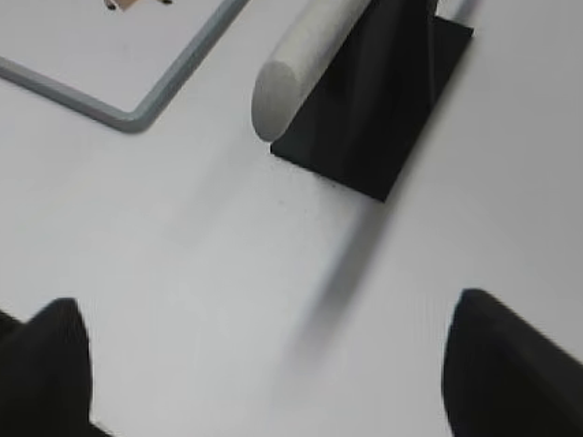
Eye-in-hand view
<question>Find the distance between the handle at pixel x=329, y=22 and the camera. Tell me briefly.</question>
<answer>I'd say 262 millimetres.</answer>
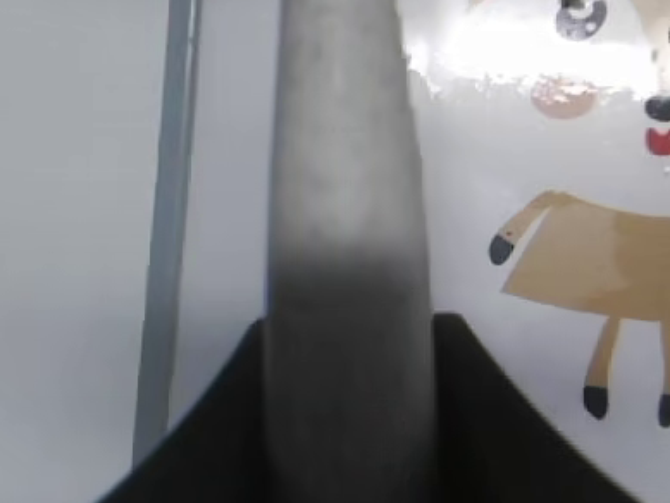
<question>Find the distance between the pale knife handle at pixel x=340, y=135 and the camera. Tell me briefly.</question>
<answer>I'd say 95 millimetres.</answer>
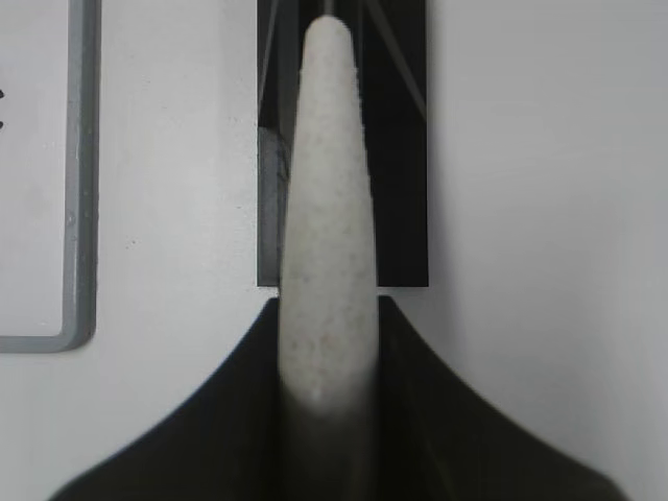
<question>Find the distance between the spot at x=100, y=276 and the camera. Tell me briefly.</question>
<answer>I'd say 242 millimetres.</answer>
